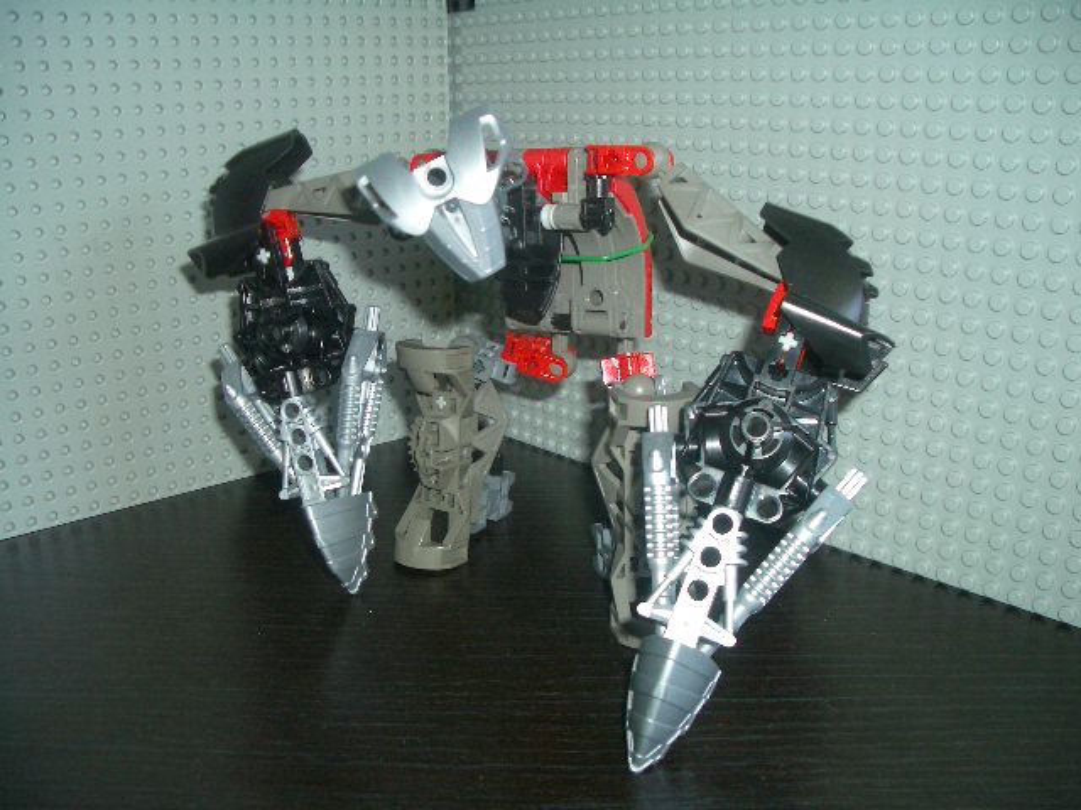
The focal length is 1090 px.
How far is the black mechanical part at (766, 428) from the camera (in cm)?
25.1
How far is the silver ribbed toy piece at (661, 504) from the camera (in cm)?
24.6
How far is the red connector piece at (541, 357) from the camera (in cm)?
32.2
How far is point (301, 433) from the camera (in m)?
0.320
